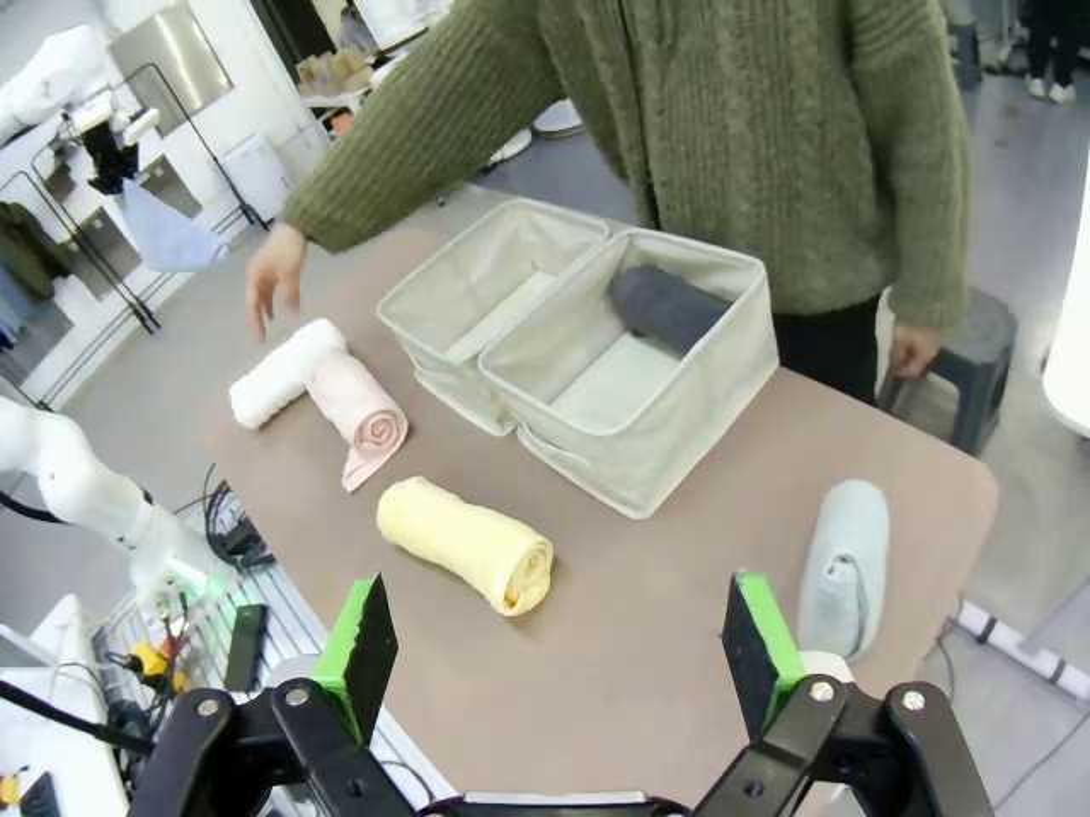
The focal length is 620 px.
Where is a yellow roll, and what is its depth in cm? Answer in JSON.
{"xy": [504, 560], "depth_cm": 57.4}
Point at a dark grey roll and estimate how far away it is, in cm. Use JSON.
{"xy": [659, 307], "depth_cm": 72.3}
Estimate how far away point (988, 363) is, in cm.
112.4
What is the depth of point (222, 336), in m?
3.053
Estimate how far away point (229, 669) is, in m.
0.843
